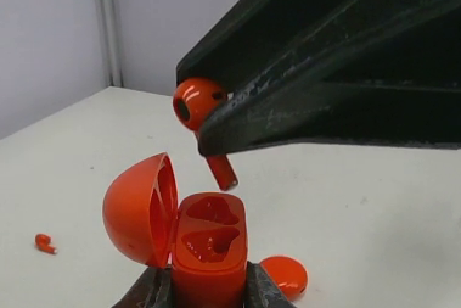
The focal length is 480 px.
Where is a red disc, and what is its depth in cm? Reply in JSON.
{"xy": [286, 270], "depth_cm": 43.6}
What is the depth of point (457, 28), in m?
0.104
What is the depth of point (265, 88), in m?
0.112
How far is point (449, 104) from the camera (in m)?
0.120
